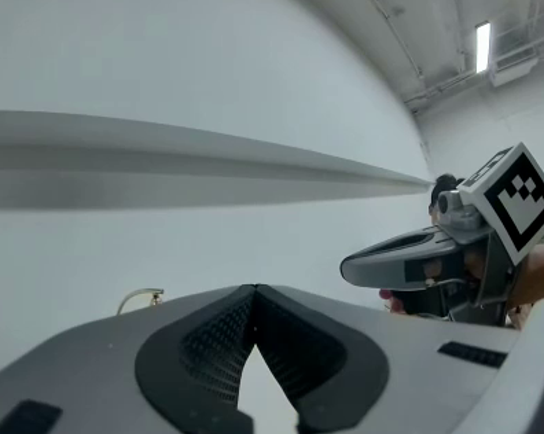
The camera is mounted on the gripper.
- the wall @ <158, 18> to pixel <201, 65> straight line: 0.19 m
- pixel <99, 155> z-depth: 0.39 m
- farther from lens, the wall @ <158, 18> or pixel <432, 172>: Pixel <432, 172>
